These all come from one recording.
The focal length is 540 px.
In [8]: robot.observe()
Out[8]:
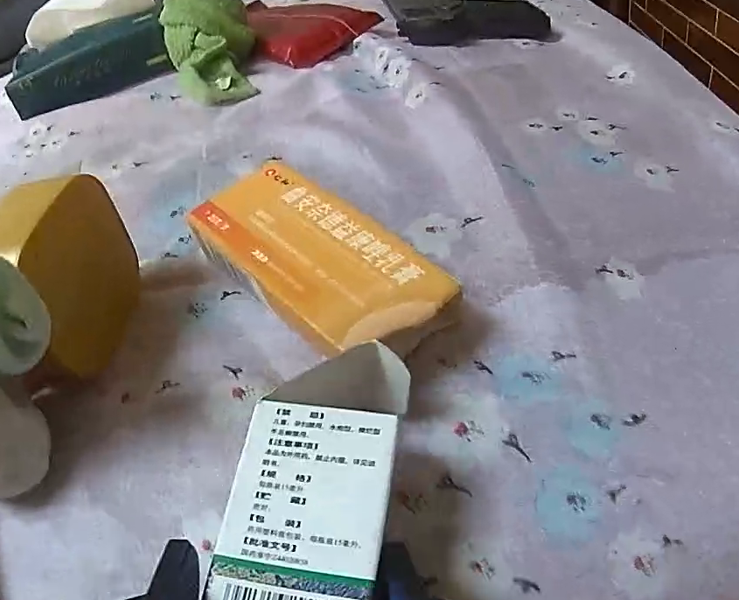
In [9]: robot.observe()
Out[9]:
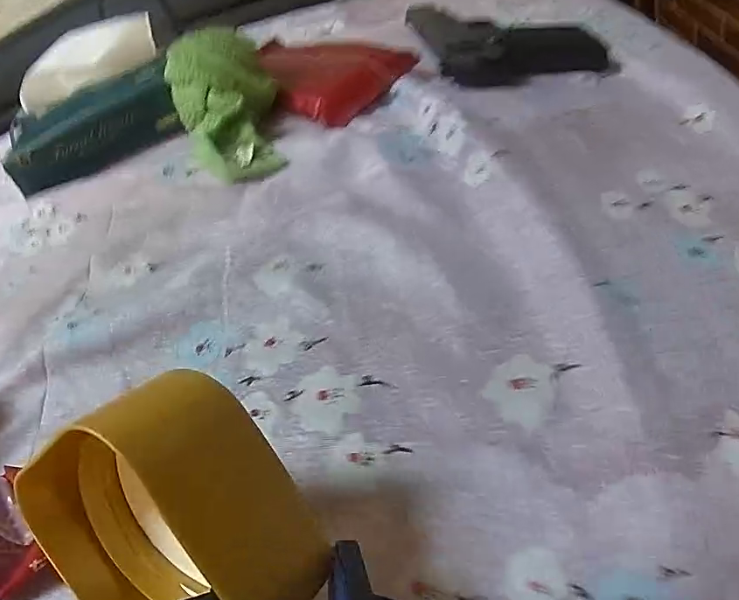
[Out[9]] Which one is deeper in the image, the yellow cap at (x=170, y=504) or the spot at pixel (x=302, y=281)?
the spot at pixel (x=302, y=281)

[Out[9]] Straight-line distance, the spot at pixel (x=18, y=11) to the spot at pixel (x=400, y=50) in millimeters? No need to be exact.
It's about 1621 mm.

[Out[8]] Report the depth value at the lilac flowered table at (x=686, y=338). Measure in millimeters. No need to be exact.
Estimated at 168 mm.

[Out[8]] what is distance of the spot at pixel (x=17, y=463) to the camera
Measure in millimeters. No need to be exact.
Its depth is about 136 mm.

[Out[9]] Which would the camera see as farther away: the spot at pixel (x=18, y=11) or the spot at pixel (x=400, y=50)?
Looks like the spot at pixel (x=18, y=11).

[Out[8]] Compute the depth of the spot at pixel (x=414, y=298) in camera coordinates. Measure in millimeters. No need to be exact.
Close to 157 mm.

